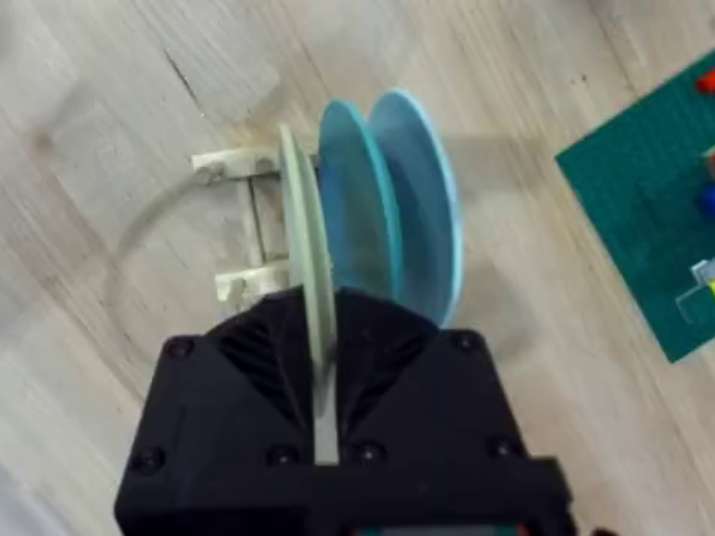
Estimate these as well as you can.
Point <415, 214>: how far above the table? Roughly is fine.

0.09 m

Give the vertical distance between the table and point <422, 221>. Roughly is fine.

0.09 m

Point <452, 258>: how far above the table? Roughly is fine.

0.12 m

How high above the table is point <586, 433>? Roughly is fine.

0.00 m

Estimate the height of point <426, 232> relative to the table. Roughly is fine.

0.10 m

